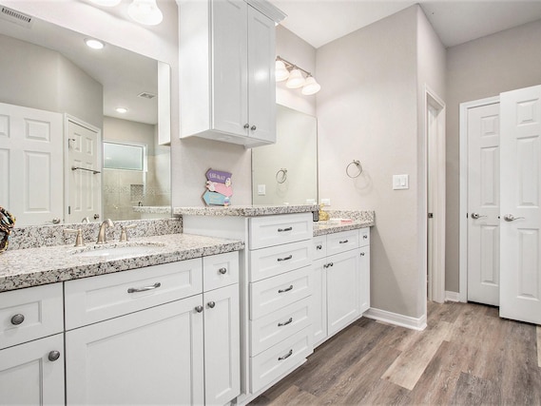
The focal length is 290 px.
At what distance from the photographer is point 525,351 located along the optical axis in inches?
82.2

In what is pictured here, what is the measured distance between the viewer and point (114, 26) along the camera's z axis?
62.2 inches

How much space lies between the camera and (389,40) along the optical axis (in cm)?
256

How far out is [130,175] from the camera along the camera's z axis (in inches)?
67.3

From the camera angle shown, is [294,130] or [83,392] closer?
[83,392]

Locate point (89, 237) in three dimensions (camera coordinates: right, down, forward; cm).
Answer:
(-94, 18, 145)

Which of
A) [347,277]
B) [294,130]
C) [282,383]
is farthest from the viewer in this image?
[294,130]

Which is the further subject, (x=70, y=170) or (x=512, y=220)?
(x=512, y=220)

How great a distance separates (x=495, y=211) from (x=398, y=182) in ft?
3.95

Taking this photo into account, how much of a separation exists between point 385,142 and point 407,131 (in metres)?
0.19

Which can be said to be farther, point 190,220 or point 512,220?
point 512,220

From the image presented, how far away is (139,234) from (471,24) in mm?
3386

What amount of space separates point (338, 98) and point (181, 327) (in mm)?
2550

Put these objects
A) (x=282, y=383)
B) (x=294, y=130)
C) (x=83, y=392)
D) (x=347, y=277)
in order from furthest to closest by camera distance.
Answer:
1. (x=294, y=130)
2. (x=347, y=277)
3. (x=282, y=383)
4. (x=83, y=392)

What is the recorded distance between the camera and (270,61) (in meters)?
2.07

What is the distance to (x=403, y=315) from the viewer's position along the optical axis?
2486mm

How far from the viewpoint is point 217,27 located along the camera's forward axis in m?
1.70

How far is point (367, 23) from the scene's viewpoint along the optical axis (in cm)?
266

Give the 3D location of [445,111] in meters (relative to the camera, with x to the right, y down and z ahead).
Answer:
(1.84, -0.97, 3.13)

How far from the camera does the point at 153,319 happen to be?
3.59ft

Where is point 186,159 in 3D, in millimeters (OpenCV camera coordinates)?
(-570, -296, 1923)

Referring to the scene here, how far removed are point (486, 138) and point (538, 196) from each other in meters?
0.73

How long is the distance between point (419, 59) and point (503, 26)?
3.61 feet
